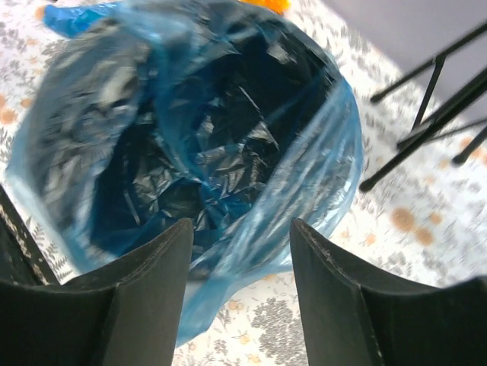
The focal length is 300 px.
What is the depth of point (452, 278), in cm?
45.5
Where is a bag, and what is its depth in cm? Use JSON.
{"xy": [202, 110], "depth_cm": 31.4}
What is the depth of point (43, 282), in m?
0.43
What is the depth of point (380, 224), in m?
0.48
